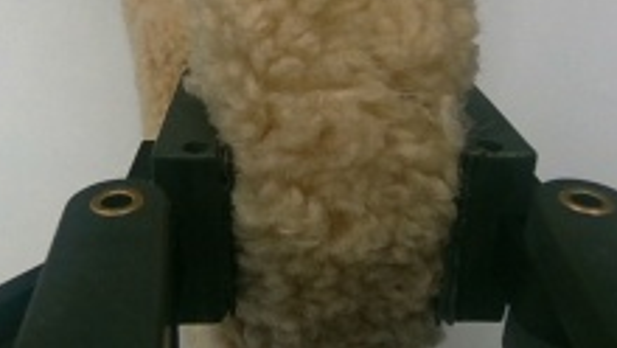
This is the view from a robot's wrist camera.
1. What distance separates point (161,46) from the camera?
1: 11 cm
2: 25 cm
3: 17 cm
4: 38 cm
3
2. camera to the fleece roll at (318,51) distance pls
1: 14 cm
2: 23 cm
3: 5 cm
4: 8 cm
4
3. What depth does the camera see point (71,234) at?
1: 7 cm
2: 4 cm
1
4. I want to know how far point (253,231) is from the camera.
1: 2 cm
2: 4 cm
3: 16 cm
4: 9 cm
4
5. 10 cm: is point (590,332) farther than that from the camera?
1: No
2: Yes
1
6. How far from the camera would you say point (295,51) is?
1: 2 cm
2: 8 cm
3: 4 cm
2
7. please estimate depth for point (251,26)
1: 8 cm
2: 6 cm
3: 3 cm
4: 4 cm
1
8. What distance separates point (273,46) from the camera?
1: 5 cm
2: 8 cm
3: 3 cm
2
